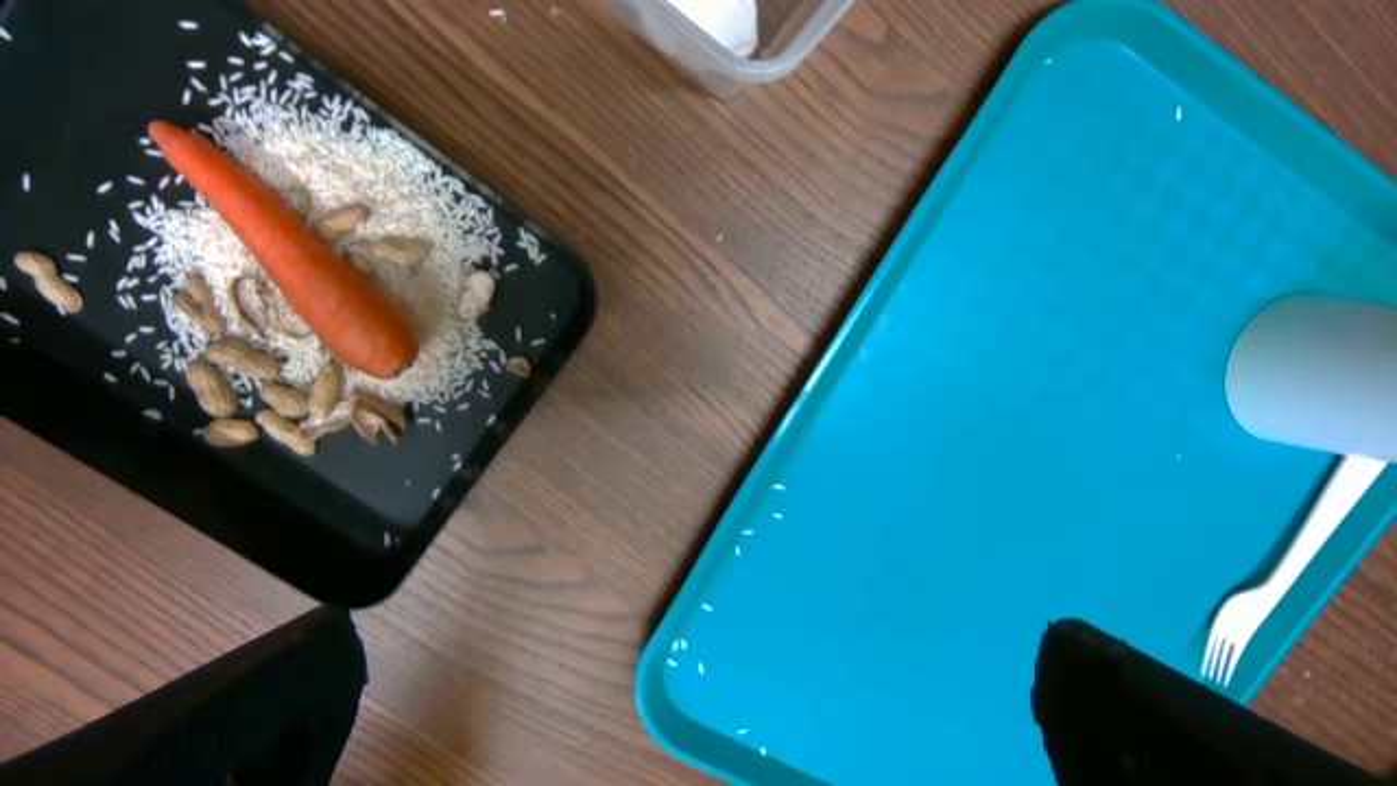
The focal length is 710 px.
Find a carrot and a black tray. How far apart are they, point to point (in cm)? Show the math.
Carrot: pixel (361, 328), depth ≈ 27.9 cm
Black tray: pixel (332, 516), depth ≈ 32.9 cm
Gap in the image plane ≈ 9.1 cm
Depth gap = 32.9 - 27.9 = 5.0 cm
Distance = sqrt(gap in the image plane^2 + depth gap^2) = sqrt(9.1^2 + 5.0^2) = 10.4 cm
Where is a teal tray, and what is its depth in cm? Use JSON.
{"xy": [1011, 479], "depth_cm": 35.3}
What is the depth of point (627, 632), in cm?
35.7
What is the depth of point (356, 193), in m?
0.294
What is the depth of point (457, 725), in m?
0.361
